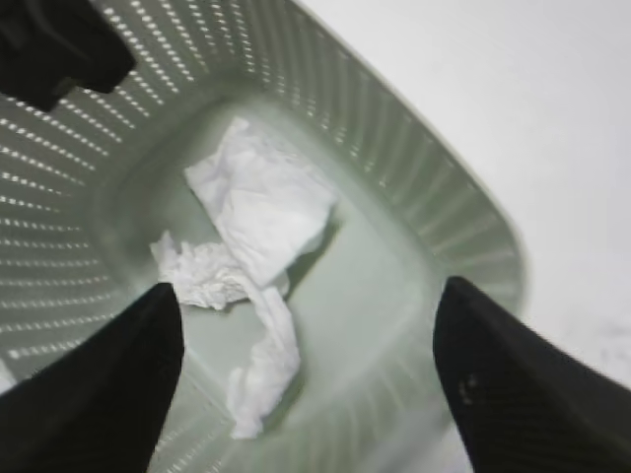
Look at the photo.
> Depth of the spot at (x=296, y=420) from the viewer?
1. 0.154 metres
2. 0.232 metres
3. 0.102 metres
2.
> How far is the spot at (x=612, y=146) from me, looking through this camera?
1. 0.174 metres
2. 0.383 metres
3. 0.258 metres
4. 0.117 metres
3.
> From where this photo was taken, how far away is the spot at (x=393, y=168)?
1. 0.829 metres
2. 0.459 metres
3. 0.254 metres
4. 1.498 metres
3.
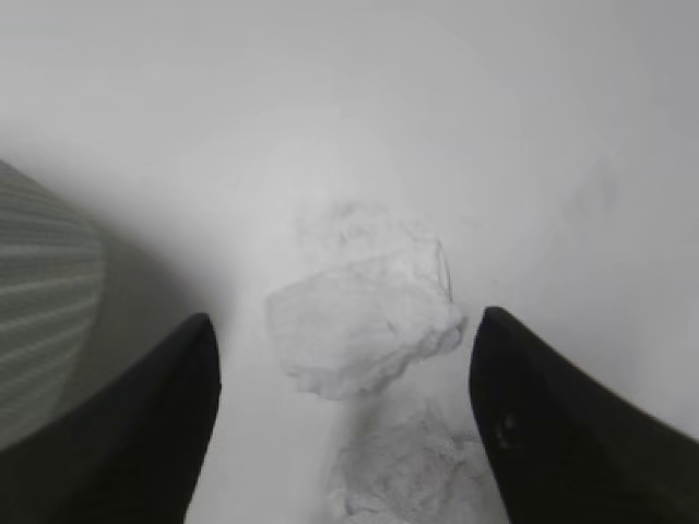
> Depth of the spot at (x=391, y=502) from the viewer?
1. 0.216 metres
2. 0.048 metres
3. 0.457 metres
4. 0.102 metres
1.
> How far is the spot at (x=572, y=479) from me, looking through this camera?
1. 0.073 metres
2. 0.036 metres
1.
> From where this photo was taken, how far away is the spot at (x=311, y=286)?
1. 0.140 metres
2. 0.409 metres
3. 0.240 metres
3.
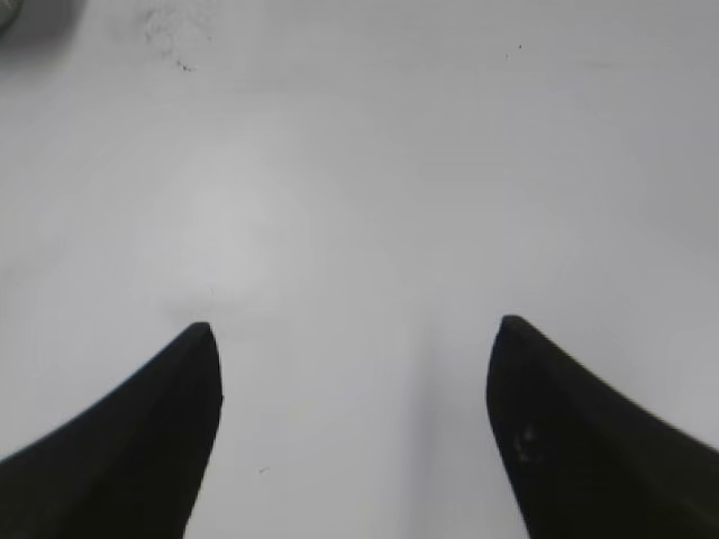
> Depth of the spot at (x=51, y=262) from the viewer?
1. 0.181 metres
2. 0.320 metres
2.
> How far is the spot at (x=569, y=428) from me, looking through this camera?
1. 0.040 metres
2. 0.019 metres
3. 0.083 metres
3.
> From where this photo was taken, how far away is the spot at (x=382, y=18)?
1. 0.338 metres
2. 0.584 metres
1.
